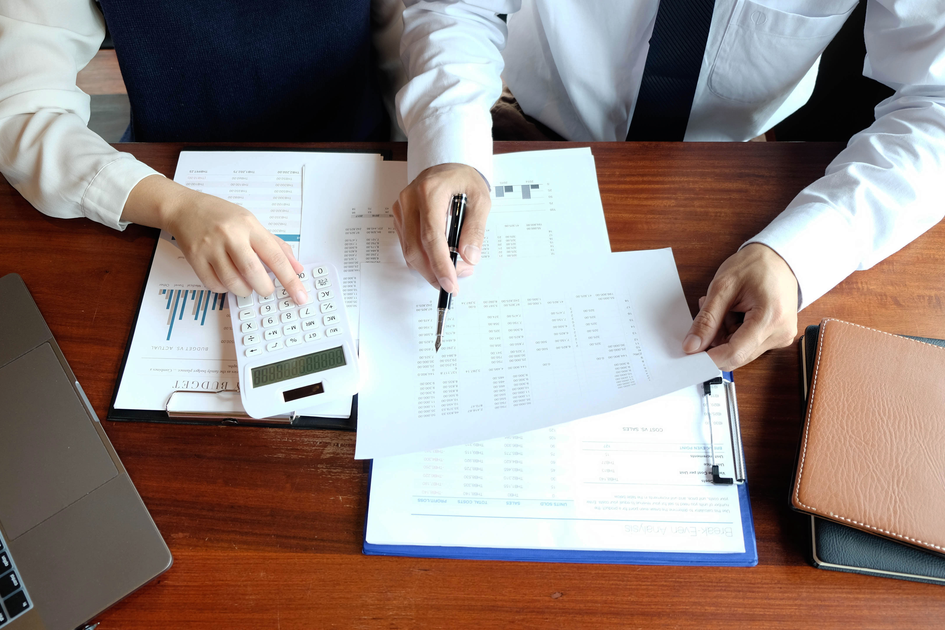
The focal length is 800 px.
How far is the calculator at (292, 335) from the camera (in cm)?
70.8
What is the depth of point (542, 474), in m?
0.675
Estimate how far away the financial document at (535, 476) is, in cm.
67.8
